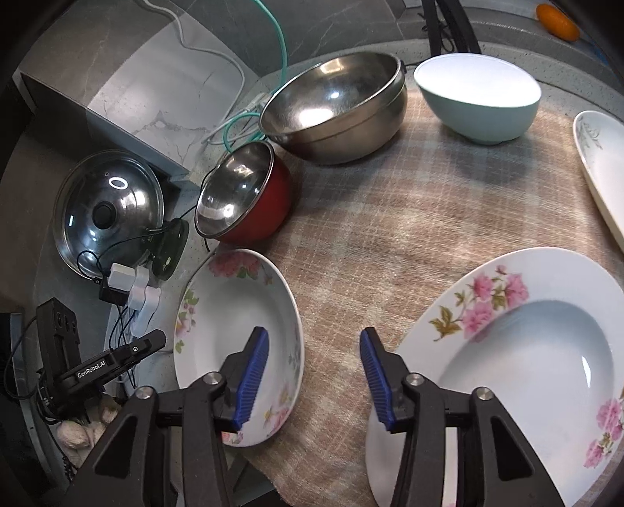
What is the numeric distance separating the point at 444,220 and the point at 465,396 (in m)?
0.131

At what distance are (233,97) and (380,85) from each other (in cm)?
40.0

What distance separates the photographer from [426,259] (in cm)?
16.1

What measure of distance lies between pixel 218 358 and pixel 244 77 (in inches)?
22.33

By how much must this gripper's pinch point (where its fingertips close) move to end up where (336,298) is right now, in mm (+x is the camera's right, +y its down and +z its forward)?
(18, -14, 63)

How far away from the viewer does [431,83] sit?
0.411 feet

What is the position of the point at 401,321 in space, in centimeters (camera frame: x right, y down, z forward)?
(6.3, 3.6, 16.0)

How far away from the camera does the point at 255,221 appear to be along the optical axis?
200mm

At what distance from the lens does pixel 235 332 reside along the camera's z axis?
0.758 ft

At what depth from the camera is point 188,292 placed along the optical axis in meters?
0.246

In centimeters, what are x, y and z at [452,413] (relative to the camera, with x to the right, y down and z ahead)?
(4.9, 5.0, 6.2)

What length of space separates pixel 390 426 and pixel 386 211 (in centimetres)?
16.2

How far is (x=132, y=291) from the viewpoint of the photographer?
15.04 inches

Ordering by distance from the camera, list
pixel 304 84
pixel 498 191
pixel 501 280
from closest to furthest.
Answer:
pixel 501 280, pixel 498 191, pixel 304 84

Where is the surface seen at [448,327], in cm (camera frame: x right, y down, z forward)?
(7.6, 3.2, 11.7)

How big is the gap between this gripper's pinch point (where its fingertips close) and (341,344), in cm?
5.7

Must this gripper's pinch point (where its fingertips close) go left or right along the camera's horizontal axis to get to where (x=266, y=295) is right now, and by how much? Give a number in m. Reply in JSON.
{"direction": "left", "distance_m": 0.041}

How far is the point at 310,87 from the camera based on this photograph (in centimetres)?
20.5

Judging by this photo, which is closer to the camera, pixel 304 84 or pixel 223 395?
pixel 223 395

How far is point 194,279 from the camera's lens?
24.4 centimetres

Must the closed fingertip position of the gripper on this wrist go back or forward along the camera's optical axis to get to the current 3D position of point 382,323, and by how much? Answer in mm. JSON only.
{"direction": "forward", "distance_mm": 38}

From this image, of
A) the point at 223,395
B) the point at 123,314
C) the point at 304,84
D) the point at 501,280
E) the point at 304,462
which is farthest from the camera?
the point at 123,314

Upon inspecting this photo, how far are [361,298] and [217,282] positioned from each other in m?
0.150

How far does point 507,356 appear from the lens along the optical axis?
0.098m

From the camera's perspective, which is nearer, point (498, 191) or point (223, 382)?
point (223, 382)

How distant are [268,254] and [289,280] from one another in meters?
0.041
